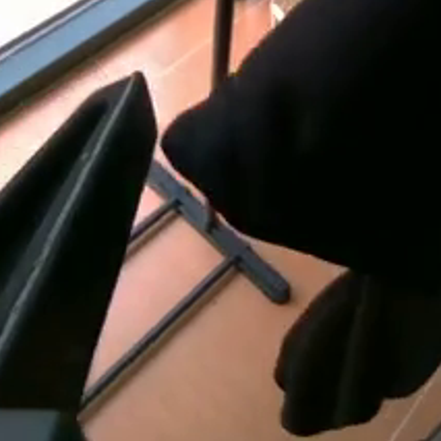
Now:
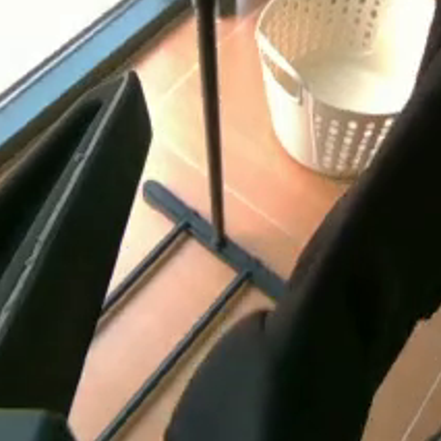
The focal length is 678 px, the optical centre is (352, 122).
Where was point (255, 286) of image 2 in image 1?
[243, 272]
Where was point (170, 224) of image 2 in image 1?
[159, 201]
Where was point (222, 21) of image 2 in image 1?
[236, 0]
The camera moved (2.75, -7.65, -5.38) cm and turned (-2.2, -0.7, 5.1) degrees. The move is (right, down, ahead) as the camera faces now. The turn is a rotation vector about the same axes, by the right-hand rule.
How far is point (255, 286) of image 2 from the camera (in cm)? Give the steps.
Same point in image 1: (243, 272)
Lens distortion: small
Without the rotation = (243, 272) rotated by (2.2, 0.7, -5.1) degrees = (265, 253)
Parallax in y = 253 - 286 = -33 px
Pixels from centre = 253 - 122 = 131 px
Depth = (focal length · move down - pixels from centre · move ahead) / parallax = (678 · (-7.65) - 131 · (-5.38)) / (-33) = (-5186.7 - (-704.78)) / (-33) = -4481.92 / (-33) = 135.8 cm
